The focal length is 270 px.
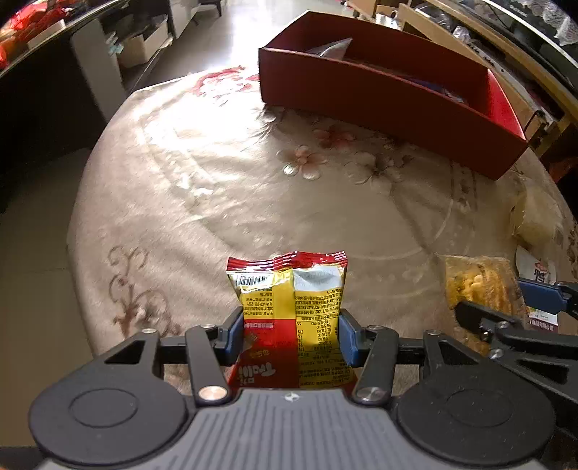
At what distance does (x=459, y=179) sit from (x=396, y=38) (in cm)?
22.0

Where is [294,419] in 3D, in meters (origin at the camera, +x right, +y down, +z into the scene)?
(0.001, 0.038, 0.052)

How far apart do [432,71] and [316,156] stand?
0.25 meters

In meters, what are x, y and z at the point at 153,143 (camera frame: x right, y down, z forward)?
(-0.136, -0.107, 0.224)

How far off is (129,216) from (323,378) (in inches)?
7.43

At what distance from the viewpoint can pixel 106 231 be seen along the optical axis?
18.6 centimetres

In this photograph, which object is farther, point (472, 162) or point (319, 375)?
point (472, 162)

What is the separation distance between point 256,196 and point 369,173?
3.83 inches

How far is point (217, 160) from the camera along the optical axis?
21.7cm

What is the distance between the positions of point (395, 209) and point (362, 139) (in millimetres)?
79

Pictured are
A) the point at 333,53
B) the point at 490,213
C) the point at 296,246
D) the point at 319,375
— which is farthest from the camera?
the point at 333,53

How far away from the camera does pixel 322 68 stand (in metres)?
0.19

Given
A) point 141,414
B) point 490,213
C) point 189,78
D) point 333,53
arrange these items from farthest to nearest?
point 189,78
point 333,53
point 490,213
point 141,414

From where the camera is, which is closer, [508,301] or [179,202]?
[508,301]

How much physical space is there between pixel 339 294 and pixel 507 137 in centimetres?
22.2

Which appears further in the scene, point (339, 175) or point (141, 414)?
point (339, 175)

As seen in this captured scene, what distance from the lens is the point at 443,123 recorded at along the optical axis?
0.20 m

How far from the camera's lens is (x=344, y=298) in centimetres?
17.5

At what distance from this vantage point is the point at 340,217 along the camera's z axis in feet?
0.65

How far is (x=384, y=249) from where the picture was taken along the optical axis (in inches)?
7.48

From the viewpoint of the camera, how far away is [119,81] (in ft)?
1.31

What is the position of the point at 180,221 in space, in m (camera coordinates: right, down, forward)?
(-0.085, -0.023, 0.192)

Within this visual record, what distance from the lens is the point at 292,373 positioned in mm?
125
